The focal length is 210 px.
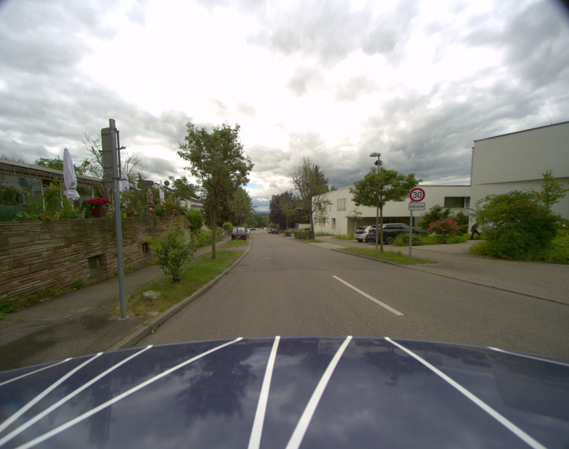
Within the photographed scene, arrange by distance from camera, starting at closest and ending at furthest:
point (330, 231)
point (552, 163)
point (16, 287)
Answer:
point (16, 287) → point (552, 163) → point (330, 231)

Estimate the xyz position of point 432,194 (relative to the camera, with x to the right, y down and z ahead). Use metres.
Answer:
(22.16, -4.46, 32.85)

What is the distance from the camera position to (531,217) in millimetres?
8738

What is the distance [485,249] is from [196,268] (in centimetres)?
1266

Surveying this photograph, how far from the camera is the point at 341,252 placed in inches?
520

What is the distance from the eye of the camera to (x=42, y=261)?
4608mm

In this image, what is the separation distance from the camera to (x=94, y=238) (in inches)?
246

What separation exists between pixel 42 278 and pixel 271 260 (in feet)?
26.1

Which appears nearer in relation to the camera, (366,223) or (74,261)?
(74,261)

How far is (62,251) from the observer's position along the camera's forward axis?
16.9 ft

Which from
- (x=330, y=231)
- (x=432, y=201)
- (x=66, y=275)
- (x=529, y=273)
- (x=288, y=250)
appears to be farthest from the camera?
(x=330, y=231)

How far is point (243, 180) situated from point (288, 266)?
5238mm

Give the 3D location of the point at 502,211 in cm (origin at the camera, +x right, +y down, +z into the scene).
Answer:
(884, -52, 895)

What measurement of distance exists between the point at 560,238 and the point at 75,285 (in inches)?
672

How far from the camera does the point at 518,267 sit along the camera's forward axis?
799 centimetres

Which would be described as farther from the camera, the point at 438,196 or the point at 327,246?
the point at 438,196

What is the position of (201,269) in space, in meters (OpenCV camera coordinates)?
(-2.97, 1.60, 7.40)

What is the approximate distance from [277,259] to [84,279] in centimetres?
746

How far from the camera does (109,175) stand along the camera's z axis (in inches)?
128

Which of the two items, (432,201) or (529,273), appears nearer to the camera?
(529,273)

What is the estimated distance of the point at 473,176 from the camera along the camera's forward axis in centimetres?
2079

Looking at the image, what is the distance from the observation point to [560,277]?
6.55 m

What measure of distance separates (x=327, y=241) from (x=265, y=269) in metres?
16.2
